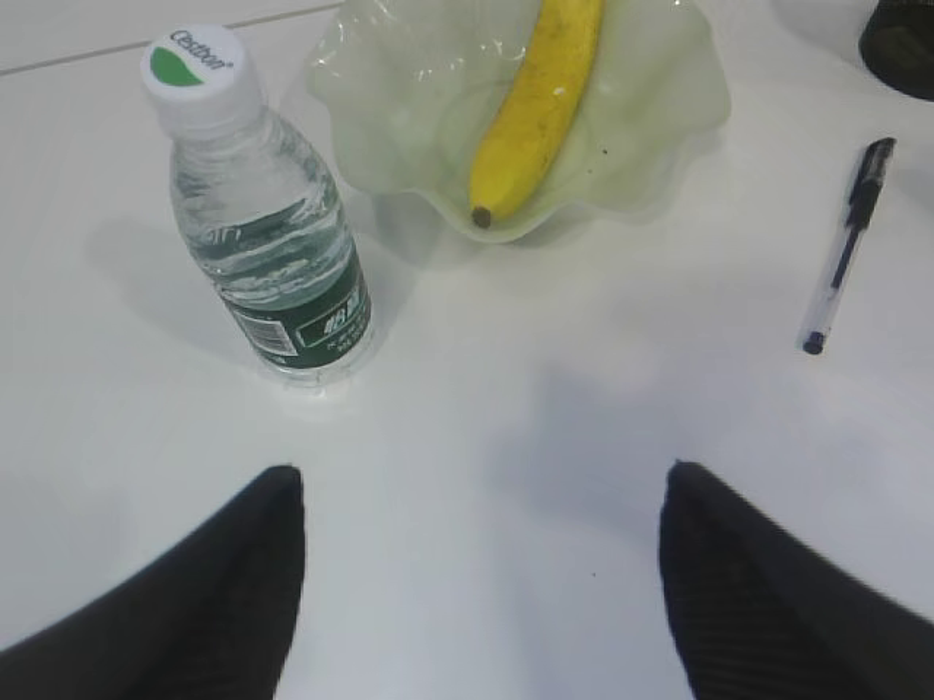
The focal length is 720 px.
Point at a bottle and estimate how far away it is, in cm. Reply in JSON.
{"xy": [270, 234], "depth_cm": 24.9}
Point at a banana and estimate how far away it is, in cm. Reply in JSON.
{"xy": [533, 110], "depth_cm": 38.7}
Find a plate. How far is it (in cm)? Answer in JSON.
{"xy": [657, 104], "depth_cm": 40.4}
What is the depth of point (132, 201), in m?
0.408
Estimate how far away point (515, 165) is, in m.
0.366
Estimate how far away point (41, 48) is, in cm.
47.0
